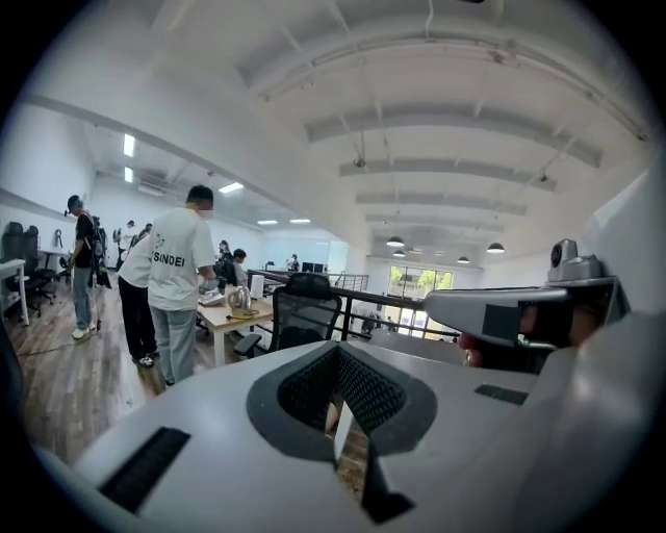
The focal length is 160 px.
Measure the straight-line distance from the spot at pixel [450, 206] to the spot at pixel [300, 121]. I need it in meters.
4.635 m
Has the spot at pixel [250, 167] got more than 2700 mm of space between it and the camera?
no
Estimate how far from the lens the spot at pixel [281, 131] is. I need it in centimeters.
203.1 cm
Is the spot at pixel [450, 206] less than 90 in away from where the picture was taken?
no
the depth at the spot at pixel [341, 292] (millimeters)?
1552 mm
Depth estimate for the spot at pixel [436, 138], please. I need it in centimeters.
218.1 cm
